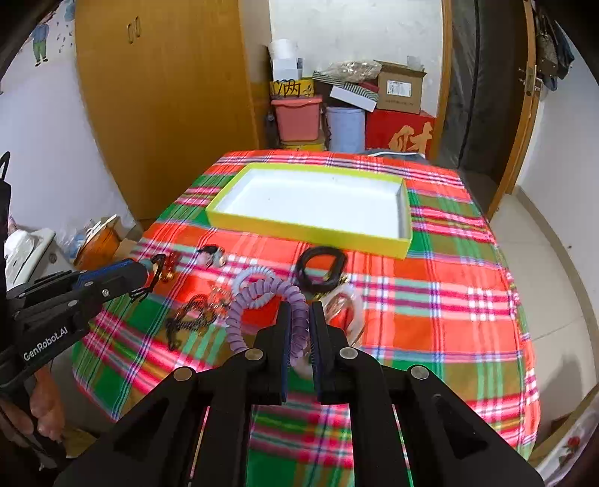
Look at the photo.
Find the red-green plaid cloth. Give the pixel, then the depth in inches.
(449, 300), 8.7 inches
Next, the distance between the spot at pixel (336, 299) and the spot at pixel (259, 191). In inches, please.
10.1
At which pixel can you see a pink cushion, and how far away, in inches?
Pink cushion not found
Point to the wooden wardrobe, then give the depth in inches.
(161, 94), 23.2 inches
